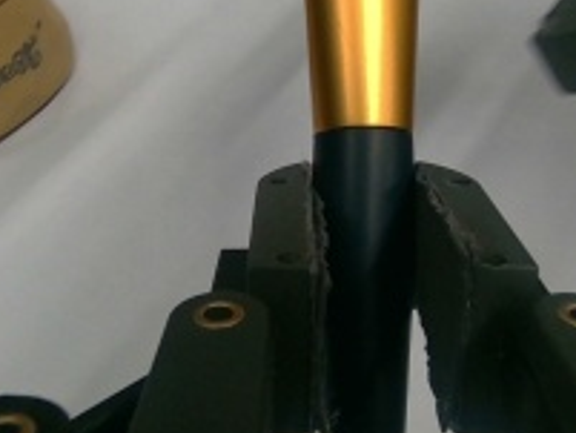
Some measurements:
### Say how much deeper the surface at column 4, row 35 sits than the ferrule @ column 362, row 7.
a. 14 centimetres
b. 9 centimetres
a.

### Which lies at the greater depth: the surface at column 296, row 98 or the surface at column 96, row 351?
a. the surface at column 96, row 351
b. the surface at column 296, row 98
b.

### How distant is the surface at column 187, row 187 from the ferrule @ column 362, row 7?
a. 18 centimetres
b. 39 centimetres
a.

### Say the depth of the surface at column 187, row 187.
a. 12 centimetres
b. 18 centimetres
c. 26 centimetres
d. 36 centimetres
c.

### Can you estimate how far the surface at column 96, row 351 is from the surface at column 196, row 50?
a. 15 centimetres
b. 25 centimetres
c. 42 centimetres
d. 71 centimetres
a.

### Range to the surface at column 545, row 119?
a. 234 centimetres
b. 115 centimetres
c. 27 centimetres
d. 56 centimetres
c.

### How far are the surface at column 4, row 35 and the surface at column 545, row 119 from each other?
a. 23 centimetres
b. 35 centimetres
a.

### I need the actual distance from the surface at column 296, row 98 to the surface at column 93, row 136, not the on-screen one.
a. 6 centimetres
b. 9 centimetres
b.

